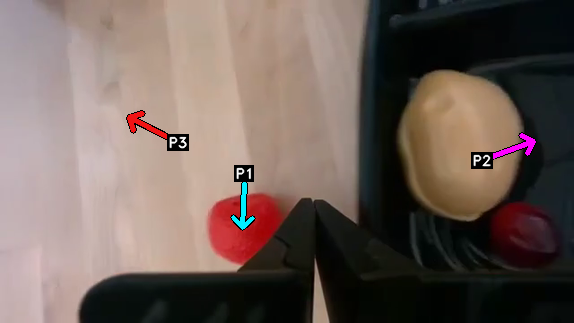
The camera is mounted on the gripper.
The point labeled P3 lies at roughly 21 cm from the camera.
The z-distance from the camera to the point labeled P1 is 13 cm.
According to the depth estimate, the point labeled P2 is 12 cm from the camera.
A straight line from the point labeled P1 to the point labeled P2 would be 13 cm long.
